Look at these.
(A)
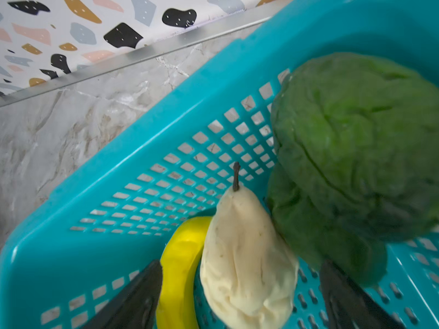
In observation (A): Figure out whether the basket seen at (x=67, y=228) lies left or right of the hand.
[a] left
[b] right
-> a
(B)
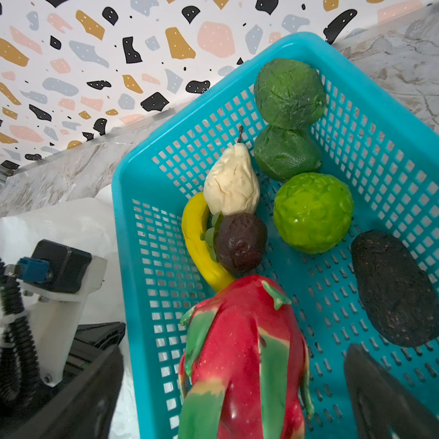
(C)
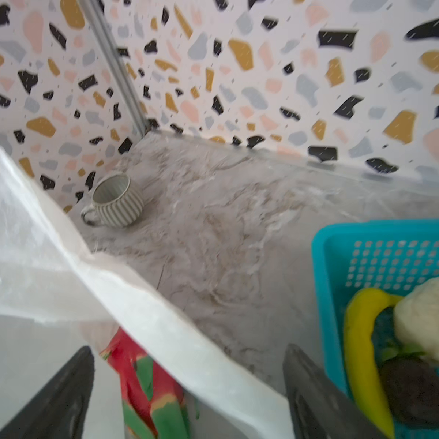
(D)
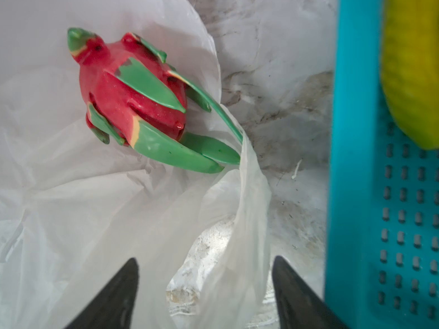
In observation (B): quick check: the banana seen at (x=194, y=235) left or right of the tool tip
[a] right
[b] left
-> b
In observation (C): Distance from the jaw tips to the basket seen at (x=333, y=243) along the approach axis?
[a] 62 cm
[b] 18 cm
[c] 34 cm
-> b
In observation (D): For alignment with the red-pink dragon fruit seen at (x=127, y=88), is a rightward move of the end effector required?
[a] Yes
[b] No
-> b
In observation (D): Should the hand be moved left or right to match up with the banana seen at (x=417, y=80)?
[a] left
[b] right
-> b
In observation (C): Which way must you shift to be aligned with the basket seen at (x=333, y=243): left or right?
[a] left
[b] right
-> b
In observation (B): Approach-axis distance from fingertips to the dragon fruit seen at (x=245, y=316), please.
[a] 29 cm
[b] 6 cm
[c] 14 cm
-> b
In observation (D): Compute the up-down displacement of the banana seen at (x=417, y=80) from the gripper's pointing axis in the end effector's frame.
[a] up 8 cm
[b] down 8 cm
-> a
